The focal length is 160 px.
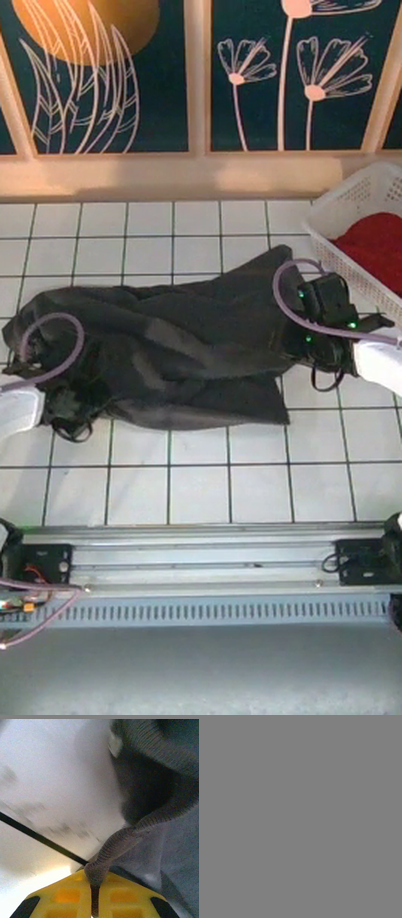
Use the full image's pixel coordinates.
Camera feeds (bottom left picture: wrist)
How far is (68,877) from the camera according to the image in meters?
0.080

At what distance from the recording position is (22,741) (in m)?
0.074

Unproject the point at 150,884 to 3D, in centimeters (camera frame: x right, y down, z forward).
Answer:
(3.7, 4.8, 11.9)

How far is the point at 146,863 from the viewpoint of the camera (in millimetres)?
110

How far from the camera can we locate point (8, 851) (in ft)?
0.280

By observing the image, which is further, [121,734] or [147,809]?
[147,809]

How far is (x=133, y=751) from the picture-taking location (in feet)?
0.279

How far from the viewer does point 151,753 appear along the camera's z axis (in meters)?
0.070

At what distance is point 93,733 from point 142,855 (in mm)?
78

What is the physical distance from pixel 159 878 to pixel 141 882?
0.052 ft

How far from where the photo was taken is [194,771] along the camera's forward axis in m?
0.070

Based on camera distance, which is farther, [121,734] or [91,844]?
[91,844]

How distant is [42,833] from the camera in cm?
9.0

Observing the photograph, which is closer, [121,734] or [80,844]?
[121,734]

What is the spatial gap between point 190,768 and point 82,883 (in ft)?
0.225

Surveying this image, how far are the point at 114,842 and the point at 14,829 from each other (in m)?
0.053

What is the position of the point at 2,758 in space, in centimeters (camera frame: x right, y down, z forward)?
(-4.5, -2.8, 7.3)
